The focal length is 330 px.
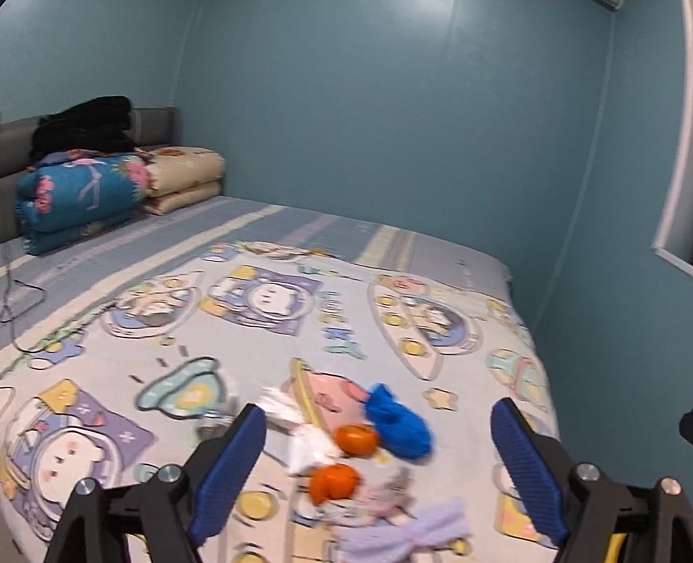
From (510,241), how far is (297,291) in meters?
1.264

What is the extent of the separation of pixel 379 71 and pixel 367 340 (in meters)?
1.517

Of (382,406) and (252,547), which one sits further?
(382,406)

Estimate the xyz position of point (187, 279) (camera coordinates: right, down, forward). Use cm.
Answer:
(-41.4, -1.3, 78.5)

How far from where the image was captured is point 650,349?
1.927 feet

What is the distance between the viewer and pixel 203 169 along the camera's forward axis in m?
1.729

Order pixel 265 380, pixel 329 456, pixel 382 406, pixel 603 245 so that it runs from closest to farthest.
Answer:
1. pixel 329 456
2. pixel 382 406
3. pixel 265 380
4. pixel 603 245

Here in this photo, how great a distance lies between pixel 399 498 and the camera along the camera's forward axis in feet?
1.005

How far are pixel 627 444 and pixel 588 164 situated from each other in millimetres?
1375

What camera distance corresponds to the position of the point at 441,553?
0.848ft

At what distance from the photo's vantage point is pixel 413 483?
14.09 inches

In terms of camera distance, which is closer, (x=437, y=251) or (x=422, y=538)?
(x=422, y=538)

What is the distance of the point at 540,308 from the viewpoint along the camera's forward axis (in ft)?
5.284

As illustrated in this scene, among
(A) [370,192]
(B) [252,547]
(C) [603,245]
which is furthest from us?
(A) [370,192]

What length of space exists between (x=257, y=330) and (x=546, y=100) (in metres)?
1.683

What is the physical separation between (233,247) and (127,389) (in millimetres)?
638

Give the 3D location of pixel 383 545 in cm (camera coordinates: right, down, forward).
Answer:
(3.1, 25.8, 24.4)

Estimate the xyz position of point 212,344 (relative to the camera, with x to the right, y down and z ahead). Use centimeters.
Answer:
(-25.7, 11.3, 57.7)

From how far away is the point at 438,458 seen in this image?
0.395 m

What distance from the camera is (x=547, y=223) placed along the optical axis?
1466 millimetres

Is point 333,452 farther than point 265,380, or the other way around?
point 265,380

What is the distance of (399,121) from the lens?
61.63 inches

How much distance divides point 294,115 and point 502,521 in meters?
1.984
